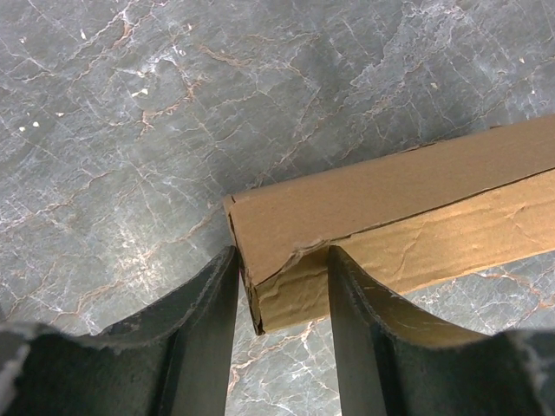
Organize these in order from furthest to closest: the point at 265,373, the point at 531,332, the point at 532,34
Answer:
the point at 532,34 → the point at 265,373 → the point at 531,332

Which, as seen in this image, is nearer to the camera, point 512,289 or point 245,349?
point 245,349

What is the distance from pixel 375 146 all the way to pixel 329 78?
5.2cm

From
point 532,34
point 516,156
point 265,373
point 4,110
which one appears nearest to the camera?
point 516,156

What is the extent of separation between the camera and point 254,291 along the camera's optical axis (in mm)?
144

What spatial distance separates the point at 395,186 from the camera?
150 millimetres

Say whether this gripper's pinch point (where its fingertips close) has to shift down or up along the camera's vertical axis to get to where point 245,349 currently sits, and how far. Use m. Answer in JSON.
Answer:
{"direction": "down", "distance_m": 0.070}

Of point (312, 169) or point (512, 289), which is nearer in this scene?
point (312, 169)

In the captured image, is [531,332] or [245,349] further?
[245,349]

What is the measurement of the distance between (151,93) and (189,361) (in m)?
0.18

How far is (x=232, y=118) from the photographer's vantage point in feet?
0.74

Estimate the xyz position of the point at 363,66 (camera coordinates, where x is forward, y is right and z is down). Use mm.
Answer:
(240, 56, -91)

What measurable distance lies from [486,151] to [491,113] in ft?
0.40

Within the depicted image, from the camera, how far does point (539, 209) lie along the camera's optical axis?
0.15m

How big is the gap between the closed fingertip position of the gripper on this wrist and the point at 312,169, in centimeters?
10.0

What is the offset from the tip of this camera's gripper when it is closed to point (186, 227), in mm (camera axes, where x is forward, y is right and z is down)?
(76, -57, -7)

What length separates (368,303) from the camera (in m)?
0.09

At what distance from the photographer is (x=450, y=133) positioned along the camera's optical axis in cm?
25.4

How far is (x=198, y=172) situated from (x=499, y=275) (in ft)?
0.74

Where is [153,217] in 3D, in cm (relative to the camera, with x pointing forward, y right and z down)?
(22.1, -7.3, 0.6)

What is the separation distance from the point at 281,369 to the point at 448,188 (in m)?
0.16

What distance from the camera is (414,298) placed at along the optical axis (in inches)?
10.06

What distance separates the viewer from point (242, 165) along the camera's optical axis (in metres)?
0.23

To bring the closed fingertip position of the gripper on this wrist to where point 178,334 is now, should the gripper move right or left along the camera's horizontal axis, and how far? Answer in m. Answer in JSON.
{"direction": "left", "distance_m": 0.020}

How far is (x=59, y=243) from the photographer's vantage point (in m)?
0.21

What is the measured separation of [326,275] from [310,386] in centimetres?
13.1

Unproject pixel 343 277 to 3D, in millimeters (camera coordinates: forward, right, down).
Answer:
(108, 19, 20)
